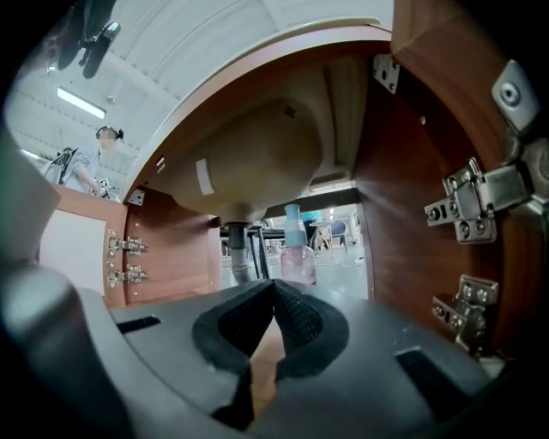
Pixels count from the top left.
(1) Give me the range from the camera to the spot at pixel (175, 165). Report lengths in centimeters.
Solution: 21.0 cm
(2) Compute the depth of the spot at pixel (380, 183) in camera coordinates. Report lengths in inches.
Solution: 6.9 in
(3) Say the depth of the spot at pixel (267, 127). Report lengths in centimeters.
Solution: 15.2 cm
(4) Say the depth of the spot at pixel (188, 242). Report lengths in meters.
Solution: 0.416 m
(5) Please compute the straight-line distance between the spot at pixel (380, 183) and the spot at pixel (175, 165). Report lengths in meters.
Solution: 0.377 m
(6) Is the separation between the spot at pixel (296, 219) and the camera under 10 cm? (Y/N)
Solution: N
